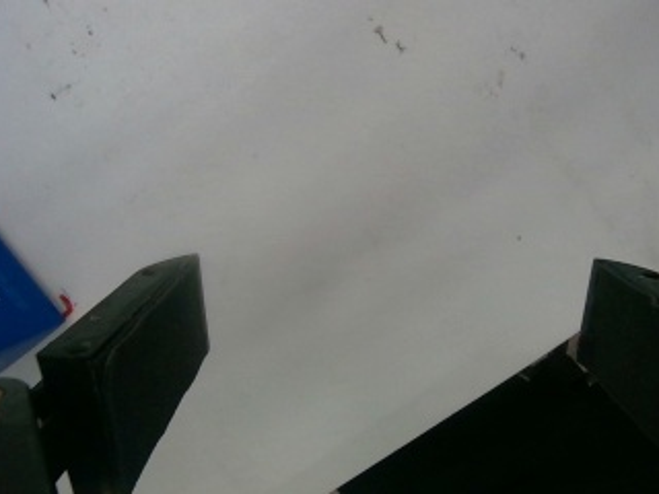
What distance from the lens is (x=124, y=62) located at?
19.6 centimetres

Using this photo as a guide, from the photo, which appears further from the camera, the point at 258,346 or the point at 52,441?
the point at 258,346

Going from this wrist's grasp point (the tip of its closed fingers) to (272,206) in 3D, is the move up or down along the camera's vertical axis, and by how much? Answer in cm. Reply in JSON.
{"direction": "up", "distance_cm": 2.6}

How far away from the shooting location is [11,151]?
0.203m

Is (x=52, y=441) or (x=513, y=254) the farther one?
(x=513, y=254)

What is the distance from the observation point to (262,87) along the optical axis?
0.196 m

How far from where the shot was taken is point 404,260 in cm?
20.4

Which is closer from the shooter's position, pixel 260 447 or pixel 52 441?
pixel 52 441

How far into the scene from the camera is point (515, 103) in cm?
19.4

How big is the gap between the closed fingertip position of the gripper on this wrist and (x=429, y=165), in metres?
0.101

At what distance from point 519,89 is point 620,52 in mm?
47

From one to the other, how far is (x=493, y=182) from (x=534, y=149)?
0.076 ft

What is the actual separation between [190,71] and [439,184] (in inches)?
4.72

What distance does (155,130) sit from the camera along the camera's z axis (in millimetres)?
200

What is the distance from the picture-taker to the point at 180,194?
0.203 m

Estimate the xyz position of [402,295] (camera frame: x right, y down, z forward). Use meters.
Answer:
(0.034, 0.022, 0.206)

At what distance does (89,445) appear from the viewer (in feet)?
0.213

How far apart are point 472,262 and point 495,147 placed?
0.053 m

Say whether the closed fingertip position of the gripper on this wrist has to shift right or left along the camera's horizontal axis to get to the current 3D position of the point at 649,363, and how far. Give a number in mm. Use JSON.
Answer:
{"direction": "right", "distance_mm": 41}

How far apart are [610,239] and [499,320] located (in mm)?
63

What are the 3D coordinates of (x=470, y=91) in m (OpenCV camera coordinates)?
(0.062, -0.068, 0.193)

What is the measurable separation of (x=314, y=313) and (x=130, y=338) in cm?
14.1

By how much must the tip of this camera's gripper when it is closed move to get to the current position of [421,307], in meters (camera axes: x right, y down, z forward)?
(0.029, 0.021, 0.093)

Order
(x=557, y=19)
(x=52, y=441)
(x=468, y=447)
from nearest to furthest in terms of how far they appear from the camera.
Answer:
(x=52, y=441) → (x=557, y=19) → (x=468, y=447)

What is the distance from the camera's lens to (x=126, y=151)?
0.201 metres

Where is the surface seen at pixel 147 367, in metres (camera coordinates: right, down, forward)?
(-0.030, 0.020, 0.076)

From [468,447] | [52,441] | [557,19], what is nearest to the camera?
[52,441]
